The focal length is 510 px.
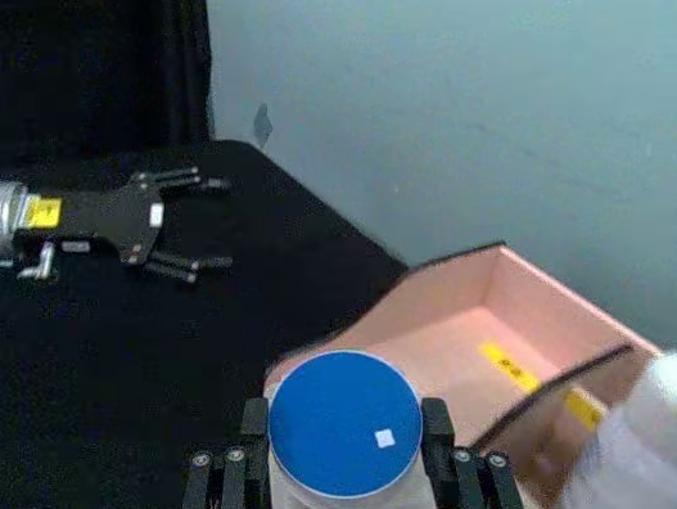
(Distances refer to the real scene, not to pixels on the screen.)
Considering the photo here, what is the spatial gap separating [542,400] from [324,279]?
32.1 cm

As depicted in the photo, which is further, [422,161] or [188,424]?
[422,161]

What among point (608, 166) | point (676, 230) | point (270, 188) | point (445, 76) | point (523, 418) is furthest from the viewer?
point (270, 188)

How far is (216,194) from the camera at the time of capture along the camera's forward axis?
421 mm

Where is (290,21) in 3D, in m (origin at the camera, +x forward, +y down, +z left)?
(0.668, -0.310, 0.063)

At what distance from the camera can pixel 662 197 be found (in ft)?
1.12

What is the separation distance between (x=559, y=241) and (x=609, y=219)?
0.153ft

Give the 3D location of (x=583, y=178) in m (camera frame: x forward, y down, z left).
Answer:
(0.385, -0.058, -0.184)

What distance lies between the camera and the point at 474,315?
1.258ft

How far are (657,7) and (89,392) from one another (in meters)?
0.48

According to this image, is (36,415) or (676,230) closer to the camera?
(676,230)

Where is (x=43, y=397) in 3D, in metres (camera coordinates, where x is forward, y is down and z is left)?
(0.384, 0.112, 0.231)

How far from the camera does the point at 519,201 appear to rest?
441mm

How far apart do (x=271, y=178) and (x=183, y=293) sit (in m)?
0.30

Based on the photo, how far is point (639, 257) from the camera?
0.37 meters

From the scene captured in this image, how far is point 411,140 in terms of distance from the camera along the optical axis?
1.753ft

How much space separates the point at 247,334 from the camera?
18.41 inches

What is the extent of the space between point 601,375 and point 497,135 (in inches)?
9.12

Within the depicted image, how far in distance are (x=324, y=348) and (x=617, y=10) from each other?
0.29 m

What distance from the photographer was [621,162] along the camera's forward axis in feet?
1.18

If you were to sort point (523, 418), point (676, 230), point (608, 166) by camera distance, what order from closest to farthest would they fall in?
point (523, 418) < point (676, 230) < point (608, 166)

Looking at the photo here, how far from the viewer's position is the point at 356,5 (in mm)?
551

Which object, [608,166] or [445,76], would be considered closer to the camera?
[608,166]
